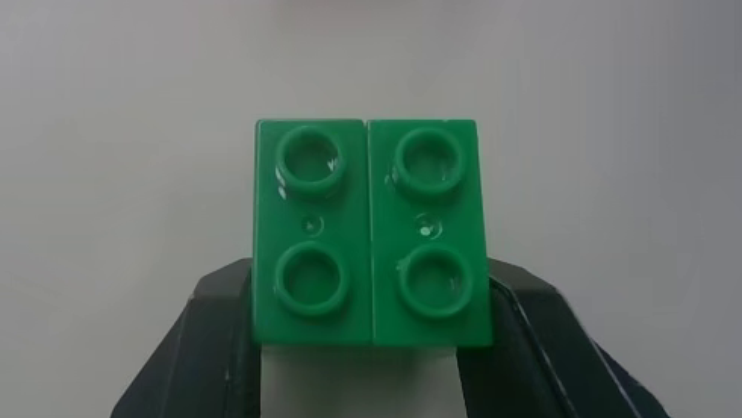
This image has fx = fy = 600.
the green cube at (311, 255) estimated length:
3.1cm
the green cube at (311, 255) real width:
1.6cm
